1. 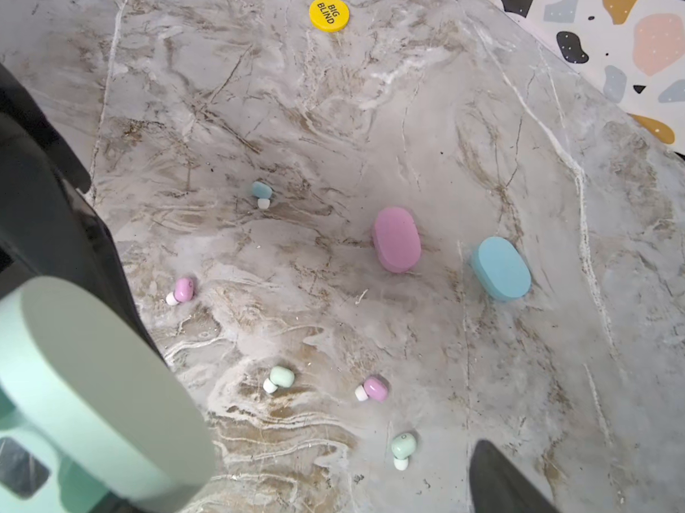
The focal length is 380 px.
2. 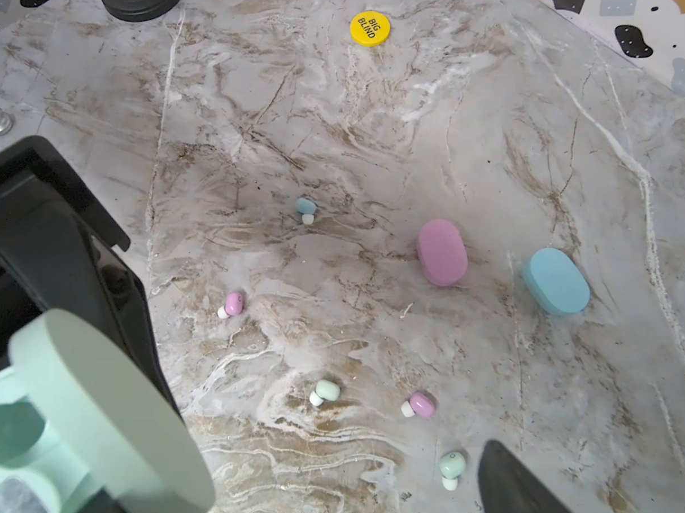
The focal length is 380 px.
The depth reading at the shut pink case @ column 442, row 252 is 358 millimeters.
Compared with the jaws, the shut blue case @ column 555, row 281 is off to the right.
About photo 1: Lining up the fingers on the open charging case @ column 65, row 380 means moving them 46 millimeters left and 36 millimeters up.
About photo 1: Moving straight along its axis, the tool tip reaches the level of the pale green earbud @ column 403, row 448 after 150 millimeters.
